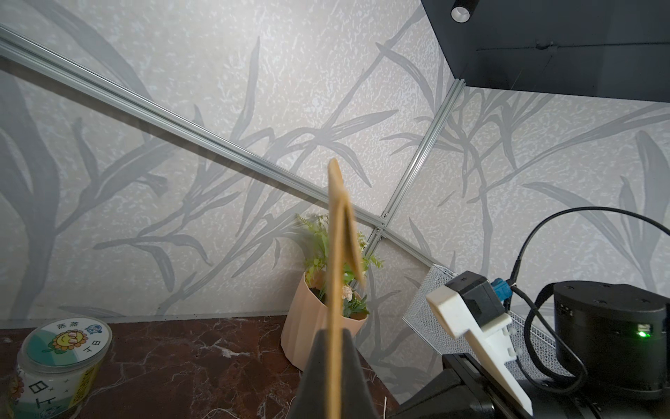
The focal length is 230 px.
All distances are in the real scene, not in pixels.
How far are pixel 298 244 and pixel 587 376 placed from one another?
631 millimetres

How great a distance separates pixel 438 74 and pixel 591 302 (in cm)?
81.7

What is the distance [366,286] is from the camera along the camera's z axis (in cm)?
92.4

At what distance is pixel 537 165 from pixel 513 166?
0.178ft

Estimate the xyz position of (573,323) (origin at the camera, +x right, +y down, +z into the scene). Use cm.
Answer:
(18.6, 8.4, 18.2)

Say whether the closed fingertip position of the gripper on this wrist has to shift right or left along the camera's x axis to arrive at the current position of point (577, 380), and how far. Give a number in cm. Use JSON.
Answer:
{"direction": "right", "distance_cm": 19.0}

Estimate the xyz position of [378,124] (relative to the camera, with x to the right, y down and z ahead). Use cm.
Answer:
(14.0, -24.5, 73.2)

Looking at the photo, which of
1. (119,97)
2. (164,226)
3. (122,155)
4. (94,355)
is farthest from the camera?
(164,226)

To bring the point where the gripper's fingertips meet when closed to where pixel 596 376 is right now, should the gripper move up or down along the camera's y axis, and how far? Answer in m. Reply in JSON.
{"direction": "down", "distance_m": 0.066}

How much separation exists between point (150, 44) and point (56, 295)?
443mm

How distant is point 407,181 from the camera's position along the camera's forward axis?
2.944 feet

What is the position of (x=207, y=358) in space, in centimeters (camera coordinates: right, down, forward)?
(-26.5, 29.4, 49.0)

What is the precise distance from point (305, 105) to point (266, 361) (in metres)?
0.584

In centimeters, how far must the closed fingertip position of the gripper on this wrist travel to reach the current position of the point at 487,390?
18.0

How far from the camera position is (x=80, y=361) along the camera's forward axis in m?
0.304

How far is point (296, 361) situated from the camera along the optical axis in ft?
1.912

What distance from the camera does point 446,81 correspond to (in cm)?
84.5

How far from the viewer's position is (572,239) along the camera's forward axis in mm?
580

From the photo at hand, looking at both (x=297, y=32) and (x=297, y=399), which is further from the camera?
(x=297, y=32)

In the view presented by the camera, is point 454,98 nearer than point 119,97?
No

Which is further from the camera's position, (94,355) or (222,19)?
(222,19)

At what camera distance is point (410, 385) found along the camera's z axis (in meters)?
0.730

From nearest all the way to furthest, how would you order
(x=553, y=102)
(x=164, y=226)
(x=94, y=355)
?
1. (x=94, y=355)
2. (x=164, y=226)
3. (x=553, y=102)

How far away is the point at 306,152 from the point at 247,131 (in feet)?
0.521

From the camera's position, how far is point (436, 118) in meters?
0.883

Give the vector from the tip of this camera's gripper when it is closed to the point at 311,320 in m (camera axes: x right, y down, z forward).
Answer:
(-0.053, 0.198, 0.463)

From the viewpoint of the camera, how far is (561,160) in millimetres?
633
